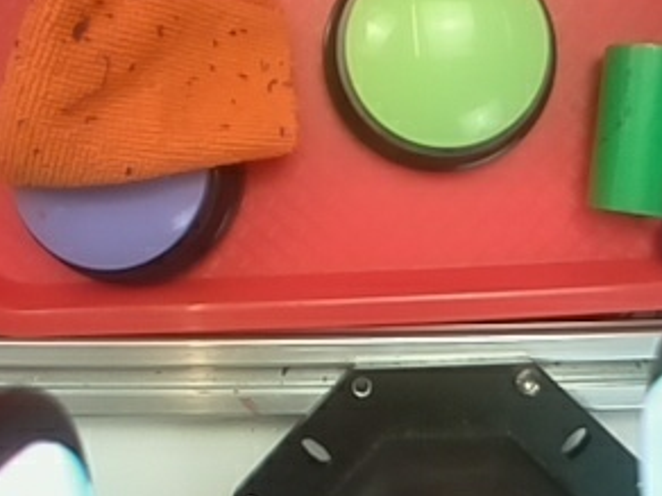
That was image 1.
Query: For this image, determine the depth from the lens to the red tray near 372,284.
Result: About 290 mm.
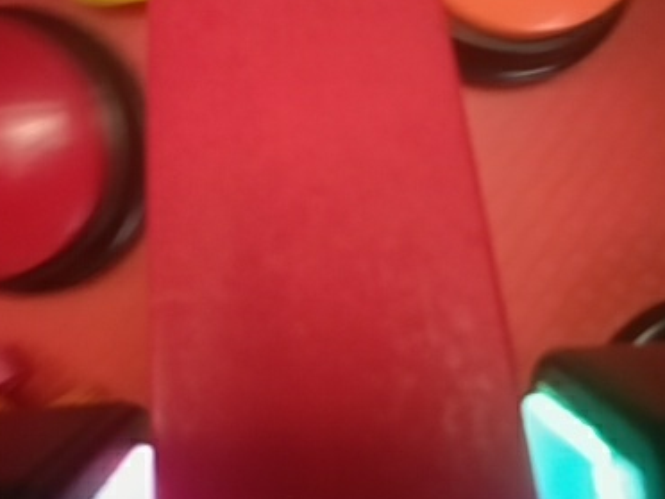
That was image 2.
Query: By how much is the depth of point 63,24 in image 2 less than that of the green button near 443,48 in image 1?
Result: 103 mm.
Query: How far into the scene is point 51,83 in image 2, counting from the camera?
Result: About 147 mm.
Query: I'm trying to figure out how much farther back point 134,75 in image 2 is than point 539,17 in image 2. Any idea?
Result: About 23 mm.
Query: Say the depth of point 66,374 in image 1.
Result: About 310 mm.
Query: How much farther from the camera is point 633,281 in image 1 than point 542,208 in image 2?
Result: 91 mm.
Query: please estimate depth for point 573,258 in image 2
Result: About 187 mm.
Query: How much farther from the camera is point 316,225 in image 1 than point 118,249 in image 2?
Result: 117 mm.
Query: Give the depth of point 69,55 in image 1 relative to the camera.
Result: About 213 mm.
